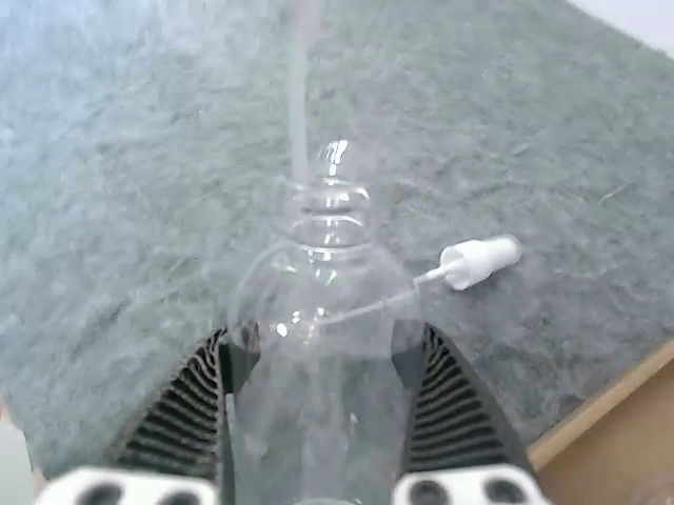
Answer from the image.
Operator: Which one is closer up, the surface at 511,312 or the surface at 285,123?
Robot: surface at 511,312
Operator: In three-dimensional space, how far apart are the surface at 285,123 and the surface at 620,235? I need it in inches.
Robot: 9.5
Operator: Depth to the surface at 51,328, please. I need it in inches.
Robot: 9.6
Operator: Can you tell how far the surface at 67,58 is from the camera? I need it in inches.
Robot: 15.0
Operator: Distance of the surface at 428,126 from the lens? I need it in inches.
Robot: 14.1
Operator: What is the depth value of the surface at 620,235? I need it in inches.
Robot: 12.2
